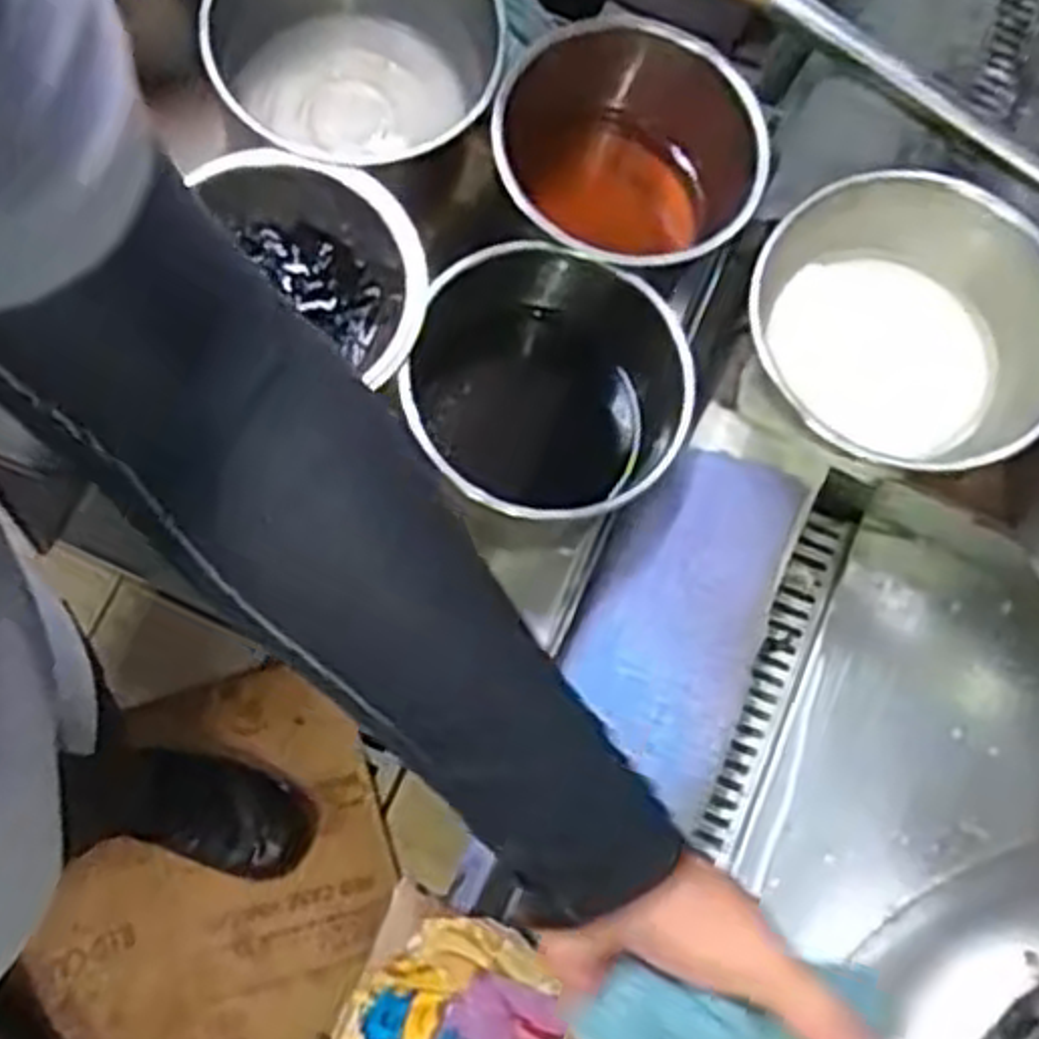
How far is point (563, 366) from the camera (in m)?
0.65
